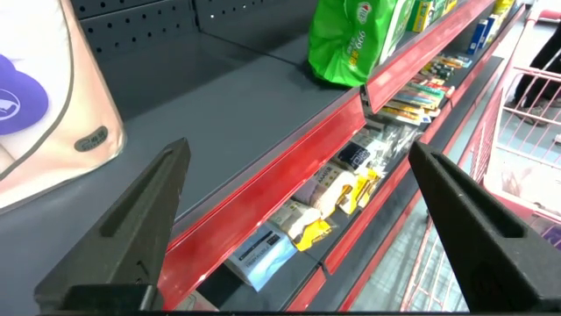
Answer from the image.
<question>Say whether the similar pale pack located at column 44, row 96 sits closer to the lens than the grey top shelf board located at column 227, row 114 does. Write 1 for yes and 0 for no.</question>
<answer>1</answer>
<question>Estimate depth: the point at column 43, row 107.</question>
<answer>186 millimetres</answer>
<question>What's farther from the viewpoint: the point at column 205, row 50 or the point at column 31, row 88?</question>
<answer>the point at column 205, row 50</answer>
